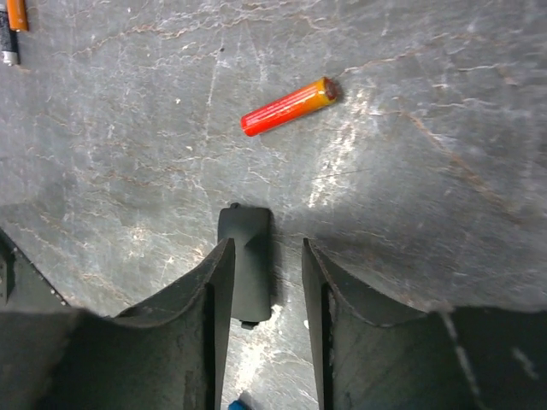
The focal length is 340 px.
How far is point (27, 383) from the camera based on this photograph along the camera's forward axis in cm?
3.0

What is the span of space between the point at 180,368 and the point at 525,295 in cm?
11.3

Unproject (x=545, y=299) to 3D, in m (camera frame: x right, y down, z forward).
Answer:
(0.090, 0.031, 0.109)

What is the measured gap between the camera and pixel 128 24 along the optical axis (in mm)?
191

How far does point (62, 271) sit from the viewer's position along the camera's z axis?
0.296 meters

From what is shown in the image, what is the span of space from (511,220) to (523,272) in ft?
0.059

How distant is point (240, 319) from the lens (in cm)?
16.8

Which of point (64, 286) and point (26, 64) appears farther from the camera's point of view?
point (64, 286)

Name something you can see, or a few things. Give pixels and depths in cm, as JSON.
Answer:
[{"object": "small black cover", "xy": [248, 255], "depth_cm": 16.0}, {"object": "red-orange small cylinder", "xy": [286, 107], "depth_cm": 13.6}]

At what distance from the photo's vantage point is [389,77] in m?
0.122

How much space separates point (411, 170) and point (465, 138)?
0.066ft

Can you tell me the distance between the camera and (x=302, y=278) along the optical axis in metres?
0.158

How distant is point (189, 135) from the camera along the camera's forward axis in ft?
0.594

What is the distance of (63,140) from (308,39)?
0.694 feet

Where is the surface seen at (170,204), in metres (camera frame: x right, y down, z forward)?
(-0.061, -0.001, 0.200)

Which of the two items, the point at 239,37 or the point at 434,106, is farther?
the point at 239,37

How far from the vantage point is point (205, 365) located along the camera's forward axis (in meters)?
0.091
